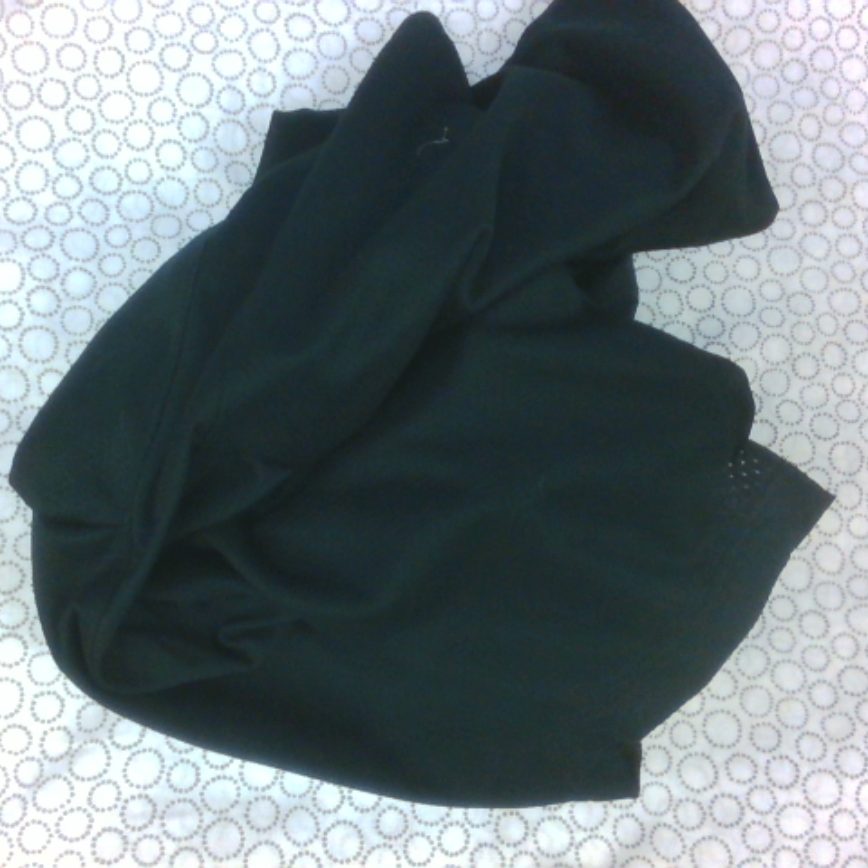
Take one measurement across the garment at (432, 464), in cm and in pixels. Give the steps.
Real size ~ 34.1 cm
Opposite edges: (234, 755), (715, 52)
Size in pixels = sqrt((715 - 234)**2 + (755 - 52)**2) = 852 px
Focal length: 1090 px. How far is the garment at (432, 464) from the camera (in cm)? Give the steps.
Distance = focal length * real size / size in pixels = 1090 * 34.1 / 852 = 43.6 cm
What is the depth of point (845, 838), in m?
0.48
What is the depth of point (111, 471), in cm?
39.3
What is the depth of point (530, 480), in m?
0.43
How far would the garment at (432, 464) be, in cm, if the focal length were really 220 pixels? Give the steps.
Distance = focal length * real size / size in pixels = 220 * 34.1 / 852 = 8.8 cm
